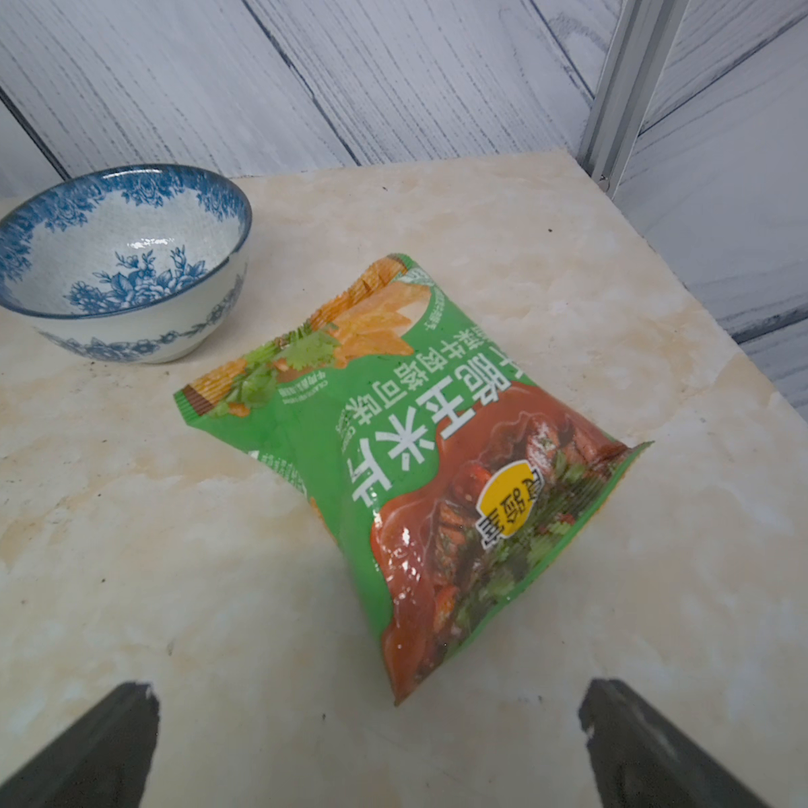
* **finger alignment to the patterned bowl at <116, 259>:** 14.2 centimeters left, then 5.4 centimeters up
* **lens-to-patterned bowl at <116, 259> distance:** 24.7 centimeters
